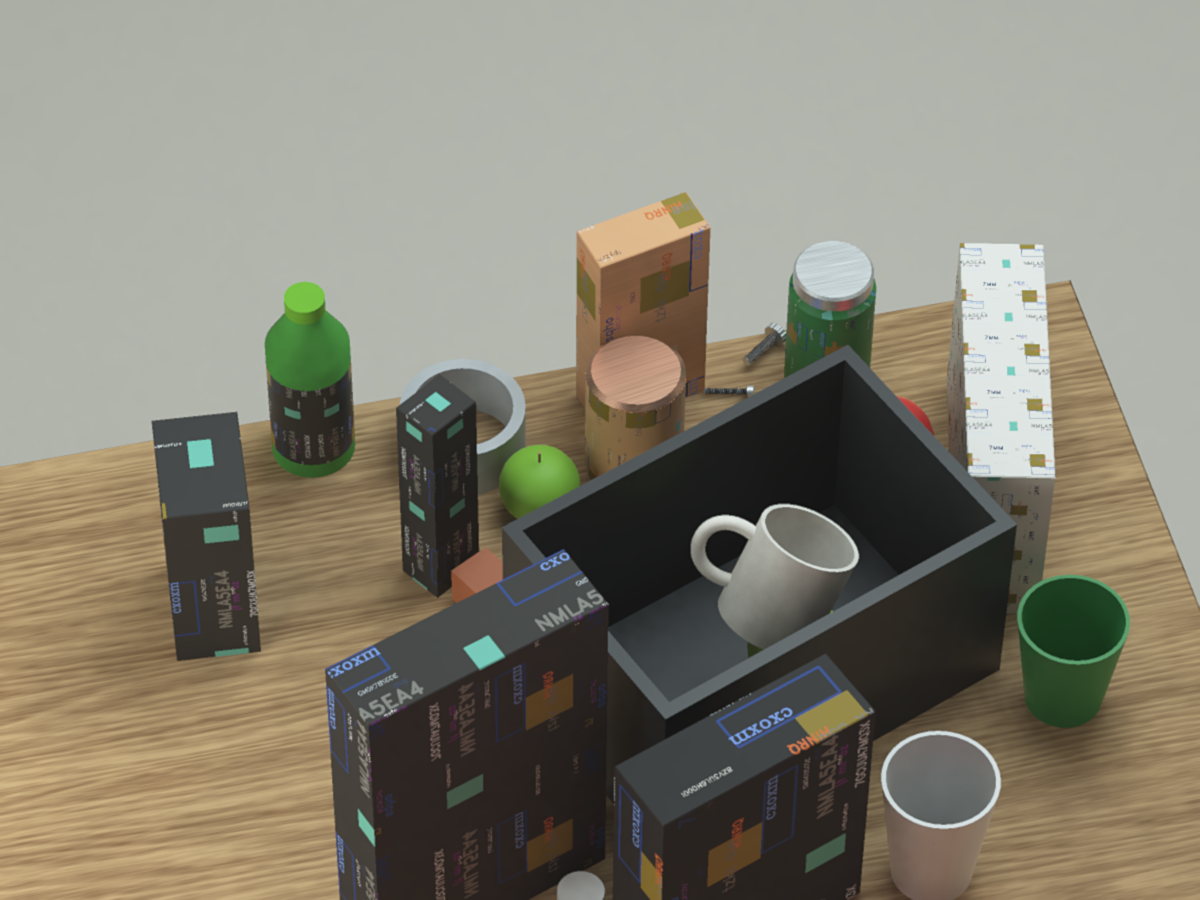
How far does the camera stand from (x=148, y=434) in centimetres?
447.6

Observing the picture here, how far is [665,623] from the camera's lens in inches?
137.72

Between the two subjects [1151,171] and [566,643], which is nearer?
[566,643]

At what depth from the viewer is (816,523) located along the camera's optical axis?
3382mm

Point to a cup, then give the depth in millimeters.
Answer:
(1069,647), 3461 millimeters

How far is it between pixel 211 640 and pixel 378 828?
34.3 cm

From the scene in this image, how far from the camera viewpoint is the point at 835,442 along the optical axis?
3.51 meters

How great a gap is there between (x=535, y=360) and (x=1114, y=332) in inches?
21.80

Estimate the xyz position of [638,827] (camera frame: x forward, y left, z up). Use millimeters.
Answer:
(3168, -26, -250)

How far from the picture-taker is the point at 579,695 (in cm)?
319.8

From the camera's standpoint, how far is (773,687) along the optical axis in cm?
319.7

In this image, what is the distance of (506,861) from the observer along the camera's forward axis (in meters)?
3.29

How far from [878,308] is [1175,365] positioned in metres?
0.29

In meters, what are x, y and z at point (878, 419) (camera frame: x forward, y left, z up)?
(3.438, -0.200, 0.022)

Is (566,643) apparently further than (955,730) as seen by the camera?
No

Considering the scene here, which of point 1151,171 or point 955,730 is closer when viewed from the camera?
point 955,730

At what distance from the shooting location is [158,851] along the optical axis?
3.37 meters

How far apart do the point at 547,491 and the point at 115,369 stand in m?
1.10
